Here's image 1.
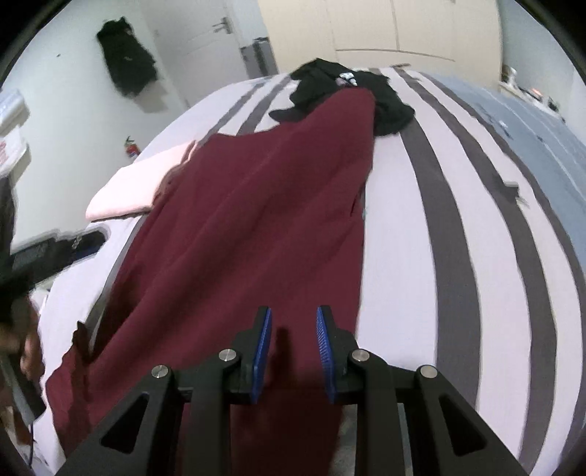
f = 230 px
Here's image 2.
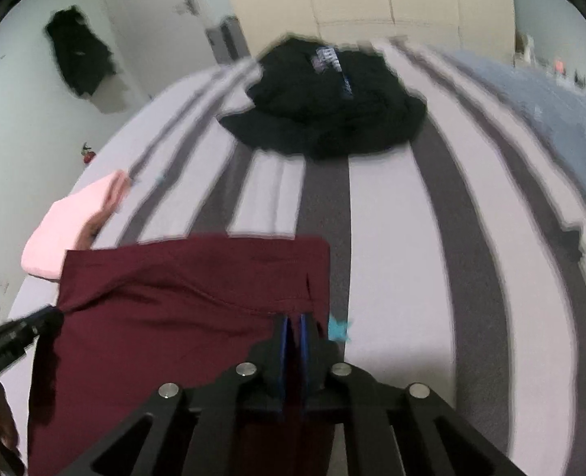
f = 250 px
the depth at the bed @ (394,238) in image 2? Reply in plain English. It's about 15.6 centimetres away.
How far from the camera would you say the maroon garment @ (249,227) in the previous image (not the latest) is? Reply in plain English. It's roughly 19.2 centimetres from the lens.
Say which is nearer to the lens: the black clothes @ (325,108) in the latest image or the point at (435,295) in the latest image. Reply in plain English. The closer one is the point at (435,295) in the latest image.
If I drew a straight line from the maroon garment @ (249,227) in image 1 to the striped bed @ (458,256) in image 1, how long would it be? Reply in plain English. Best guess: 18.5 centimetres.
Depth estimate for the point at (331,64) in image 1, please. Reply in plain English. The camera is 46.4 centimetres from the point at (331,64) in image 1.
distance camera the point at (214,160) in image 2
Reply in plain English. The depth is 27.3 centimetres.
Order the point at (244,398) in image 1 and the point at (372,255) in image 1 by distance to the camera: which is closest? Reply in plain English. Looks like the point at (244,398) in image 1.
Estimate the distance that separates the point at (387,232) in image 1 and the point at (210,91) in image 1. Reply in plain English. ~240.8 centimetres
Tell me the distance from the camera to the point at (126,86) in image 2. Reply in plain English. That's 159.3 centimetres.
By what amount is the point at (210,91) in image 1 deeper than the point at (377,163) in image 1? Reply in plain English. Approximately 147.8 centimetres.
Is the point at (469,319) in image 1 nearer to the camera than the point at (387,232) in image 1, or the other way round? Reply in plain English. I'd say the point at (469,319) in image 1.
